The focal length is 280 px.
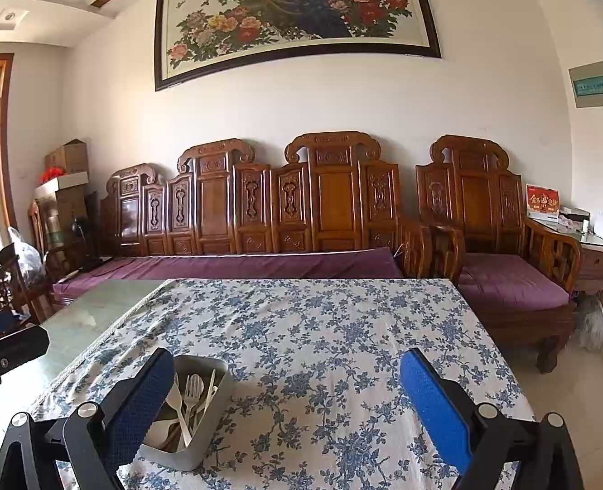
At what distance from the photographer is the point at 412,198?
1.48 meters

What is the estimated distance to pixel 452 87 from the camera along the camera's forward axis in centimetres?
126.3

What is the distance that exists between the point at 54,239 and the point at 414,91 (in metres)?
2.59

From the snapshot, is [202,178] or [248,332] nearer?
[248,332]

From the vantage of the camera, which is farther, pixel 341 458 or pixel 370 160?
pixel 370 160

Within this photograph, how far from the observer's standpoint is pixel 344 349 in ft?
1.77

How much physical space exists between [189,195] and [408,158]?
1.32 metres

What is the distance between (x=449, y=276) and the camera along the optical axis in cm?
92.2

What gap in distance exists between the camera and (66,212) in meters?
1.52

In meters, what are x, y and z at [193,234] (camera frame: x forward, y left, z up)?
(1.638, 0.663, 0.072)

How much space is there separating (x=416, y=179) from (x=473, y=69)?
0.85 meters

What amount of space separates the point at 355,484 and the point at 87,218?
224.5 centimetres

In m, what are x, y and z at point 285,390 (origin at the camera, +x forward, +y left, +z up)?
(0.437, 0.026, -0.251)

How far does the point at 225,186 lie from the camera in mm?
1581

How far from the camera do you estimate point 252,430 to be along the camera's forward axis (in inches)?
13.83

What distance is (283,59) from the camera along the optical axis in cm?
138.8
